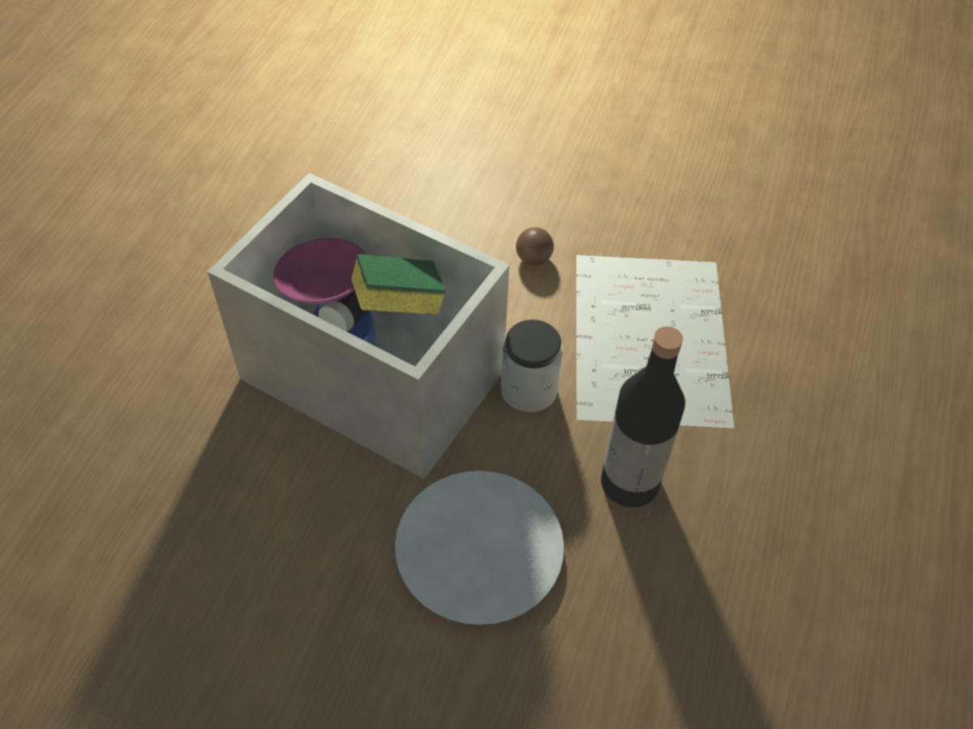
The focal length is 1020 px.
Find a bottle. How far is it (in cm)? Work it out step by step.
Position in the image: (645, 425)
Opposite edges: (615, 409), (679, 423)
Size in pixels = √((679 - 615)² + (423 - 409)²) = 66 px
Physical size ≈ 7.3 cm
Depth = focal length · physical size / size in pixels = 1020 · 7.3 / 66 = 112.8 cm
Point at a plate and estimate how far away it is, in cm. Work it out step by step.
Position in the image: (479, 547)
Opposite edges: (396, 547), (563, 547)
Size in pixels = 563 - 396 = 167 px
Physical size ≈ 20.2 cm
Depth = focal length · physical size / size in pixels = 1020 · 20.2 / 167 = 123.4 cm
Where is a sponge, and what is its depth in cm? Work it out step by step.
Position in the image: (397, 284)
Opposite edges: (352, 281), (444, 288)
Size in pixels = √((444 - 352)² + (288 - 281)²) = 92 px
Physical size ≈ 11.1 cm
Depth = focal length · physical size / size in pixels = 1020 · 11.1 / 92 = 123.1 cm
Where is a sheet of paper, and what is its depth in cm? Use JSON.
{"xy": [630, 324], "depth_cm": 145.5}
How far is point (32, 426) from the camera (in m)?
1.334
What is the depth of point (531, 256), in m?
1.481
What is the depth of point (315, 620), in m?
1.183
